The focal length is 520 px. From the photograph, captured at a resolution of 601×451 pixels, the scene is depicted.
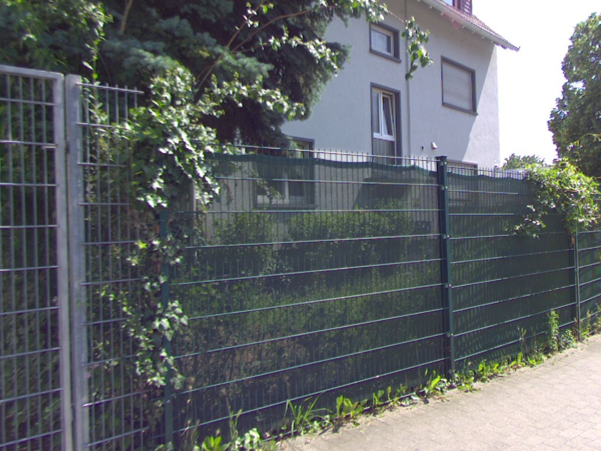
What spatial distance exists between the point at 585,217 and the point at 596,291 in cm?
98

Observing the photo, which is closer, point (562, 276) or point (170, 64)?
point (170, 64)

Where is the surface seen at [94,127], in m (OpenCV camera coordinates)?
(-1.19, -0.55, 3.09)

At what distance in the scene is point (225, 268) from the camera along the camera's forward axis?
324cm

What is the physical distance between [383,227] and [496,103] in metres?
15.7

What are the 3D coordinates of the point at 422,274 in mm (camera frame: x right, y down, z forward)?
(1005, 386, 4248)

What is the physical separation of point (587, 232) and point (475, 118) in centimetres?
1120

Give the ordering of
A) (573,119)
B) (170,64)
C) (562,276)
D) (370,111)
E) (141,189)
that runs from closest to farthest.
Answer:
(141,189) < (170,64) < (562,276) < (370,111) < (573,119)

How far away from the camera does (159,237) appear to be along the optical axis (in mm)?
2988

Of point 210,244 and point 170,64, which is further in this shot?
point 170,64

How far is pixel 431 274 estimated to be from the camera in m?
4.31

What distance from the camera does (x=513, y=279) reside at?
5.01 metres

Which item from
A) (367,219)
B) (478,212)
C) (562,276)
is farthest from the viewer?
(562,276)

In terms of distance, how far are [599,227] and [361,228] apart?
4.36m

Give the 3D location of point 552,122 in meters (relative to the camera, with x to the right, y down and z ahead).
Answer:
(12.60, -4.96, 25.18)

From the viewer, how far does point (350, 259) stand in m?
3.79

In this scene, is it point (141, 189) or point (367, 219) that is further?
point (367, 219)

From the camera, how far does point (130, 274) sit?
2.99 metres

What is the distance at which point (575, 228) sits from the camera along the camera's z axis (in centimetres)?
574

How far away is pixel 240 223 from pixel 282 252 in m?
0.35

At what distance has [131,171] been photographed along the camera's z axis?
2.92 m

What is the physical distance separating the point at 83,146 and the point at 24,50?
1504 millimetres

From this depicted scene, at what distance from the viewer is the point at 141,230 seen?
301 centimetres
